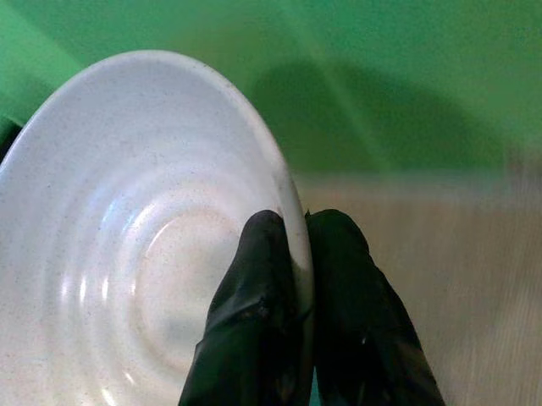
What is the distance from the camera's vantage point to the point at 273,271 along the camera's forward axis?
6.6 centimetres

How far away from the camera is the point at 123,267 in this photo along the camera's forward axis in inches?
6.16

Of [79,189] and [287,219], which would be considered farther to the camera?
[79,189]

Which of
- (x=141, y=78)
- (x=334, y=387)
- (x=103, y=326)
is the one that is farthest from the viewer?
(x=103, y=326)

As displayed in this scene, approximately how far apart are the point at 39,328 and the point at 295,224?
15.0 cm

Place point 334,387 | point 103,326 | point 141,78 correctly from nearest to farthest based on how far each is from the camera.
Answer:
point 334,387 → point 141,78 → point 103,326

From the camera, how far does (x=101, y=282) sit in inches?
6.25

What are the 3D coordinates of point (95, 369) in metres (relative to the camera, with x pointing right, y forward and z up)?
(-0.077, 0.150, -0.075)

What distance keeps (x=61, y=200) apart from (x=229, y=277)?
0.122m

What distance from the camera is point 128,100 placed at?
0.133m

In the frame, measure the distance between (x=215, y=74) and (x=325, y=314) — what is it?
0.221 ft

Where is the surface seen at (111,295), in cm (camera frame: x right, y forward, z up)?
(-7.3, 15.7, -4.4)

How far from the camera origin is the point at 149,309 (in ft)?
0.484

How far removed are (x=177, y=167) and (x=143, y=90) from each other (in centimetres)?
3.3

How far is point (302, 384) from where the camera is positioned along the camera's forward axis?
66 millimetres

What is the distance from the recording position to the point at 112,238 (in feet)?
0.520

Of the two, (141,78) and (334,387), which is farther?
(141,78)

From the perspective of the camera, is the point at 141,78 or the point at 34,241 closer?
the point at 141,78

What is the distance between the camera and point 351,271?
6.6 centimetres

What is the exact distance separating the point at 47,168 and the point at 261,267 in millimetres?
133

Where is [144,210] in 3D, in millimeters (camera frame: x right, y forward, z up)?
(-57, 153, -5)

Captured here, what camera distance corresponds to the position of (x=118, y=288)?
15.6 cm
